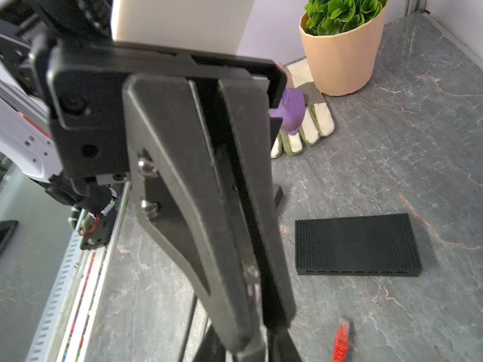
> What is the current distance between the fingertips and the red plug at (341,346)? Use inches. Return JSON.
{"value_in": 8.9}
